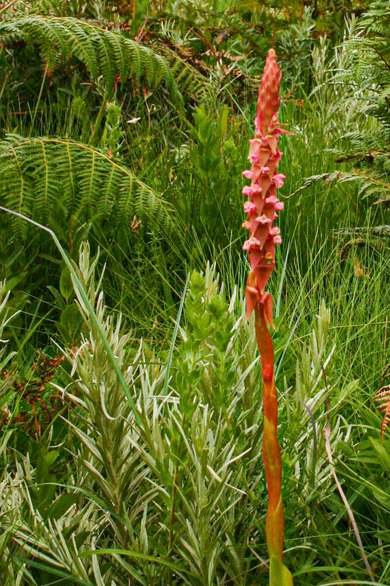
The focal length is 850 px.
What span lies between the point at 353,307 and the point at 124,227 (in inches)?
25.9

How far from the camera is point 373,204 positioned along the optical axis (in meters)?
2.37

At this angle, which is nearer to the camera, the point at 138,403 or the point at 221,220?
the point at 138,403

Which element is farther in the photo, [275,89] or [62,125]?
[62,125]

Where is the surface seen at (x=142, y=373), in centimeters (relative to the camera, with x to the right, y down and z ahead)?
(-10, 15, 162)

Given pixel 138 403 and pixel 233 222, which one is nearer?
pixel 138 403

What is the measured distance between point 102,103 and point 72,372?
1536 millimetres

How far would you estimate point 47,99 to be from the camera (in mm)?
3079

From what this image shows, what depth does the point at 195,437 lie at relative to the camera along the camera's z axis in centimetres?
136

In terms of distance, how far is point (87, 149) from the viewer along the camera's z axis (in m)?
2.18

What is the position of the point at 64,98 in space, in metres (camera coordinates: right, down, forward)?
(-0.46, -0.69, 3.03)

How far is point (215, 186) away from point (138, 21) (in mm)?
1286

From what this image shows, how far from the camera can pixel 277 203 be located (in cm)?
92

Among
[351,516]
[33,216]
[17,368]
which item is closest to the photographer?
[351,516]

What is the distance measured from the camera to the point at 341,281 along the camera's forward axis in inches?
84.5

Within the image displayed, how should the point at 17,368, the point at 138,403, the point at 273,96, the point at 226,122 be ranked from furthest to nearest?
the point at 226,122
the point at 17,368
the point at 138,403
the point at 273,96

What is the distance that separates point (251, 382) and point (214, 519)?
0.25m

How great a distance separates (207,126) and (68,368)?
0.91m

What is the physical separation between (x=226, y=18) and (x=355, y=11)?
23.3 inches

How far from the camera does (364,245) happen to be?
233 centimetres

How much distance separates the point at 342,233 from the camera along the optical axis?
221cm

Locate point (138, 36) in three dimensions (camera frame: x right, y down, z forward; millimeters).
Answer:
(-197, -902, 2949)

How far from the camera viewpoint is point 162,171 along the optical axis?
254cm
